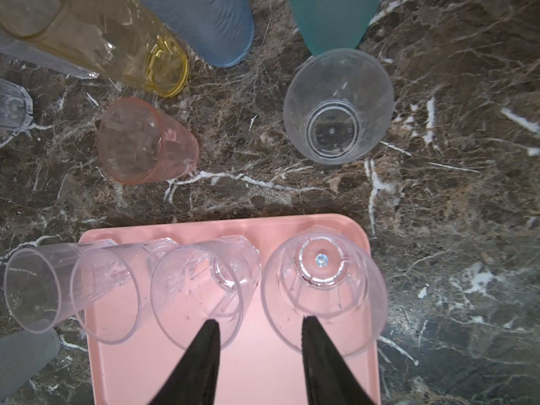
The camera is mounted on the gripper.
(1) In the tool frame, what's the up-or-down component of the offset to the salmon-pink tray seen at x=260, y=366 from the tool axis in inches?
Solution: Down by 7.7 in.
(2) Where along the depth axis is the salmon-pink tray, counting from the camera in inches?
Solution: 10.5 in.
